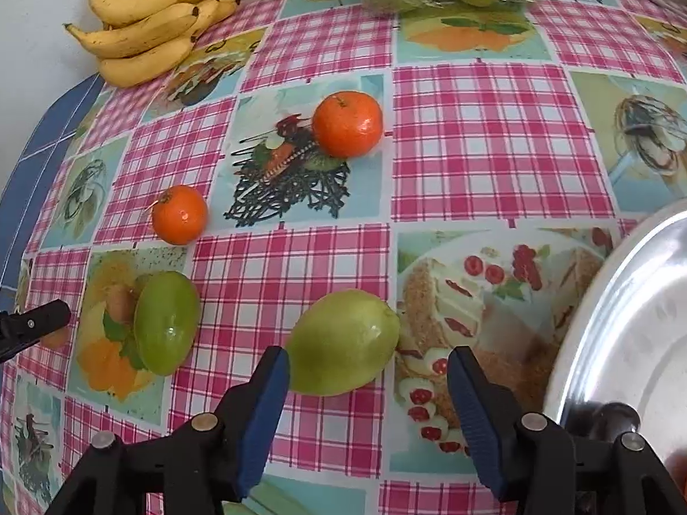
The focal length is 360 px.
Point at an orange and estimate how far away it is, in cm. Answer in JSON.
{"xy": [349, 117], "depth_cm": 17.6}
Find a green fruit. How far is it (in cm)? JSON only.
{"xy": [343, 341], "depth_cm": 12.2}
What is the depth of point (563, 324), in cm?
14.5
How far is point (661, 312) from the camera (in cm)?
13.1
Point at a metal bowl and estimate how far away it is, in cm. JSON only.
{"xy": [664, 313], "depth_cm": 13.0}
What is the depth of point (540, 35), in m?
0.212
